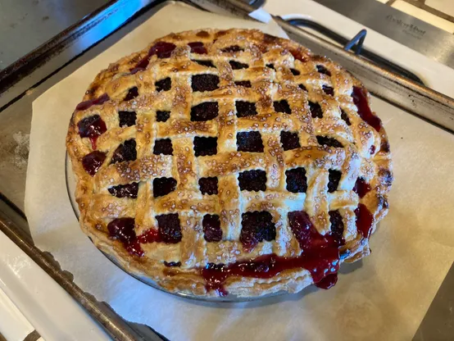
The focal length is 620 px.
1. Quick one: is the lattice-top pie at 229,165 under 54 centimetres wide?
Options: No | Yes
Yes
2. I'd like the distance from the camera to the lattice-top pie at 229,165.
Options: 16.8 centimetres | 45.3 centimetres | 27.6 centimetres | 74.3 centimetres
45.3 centimetres
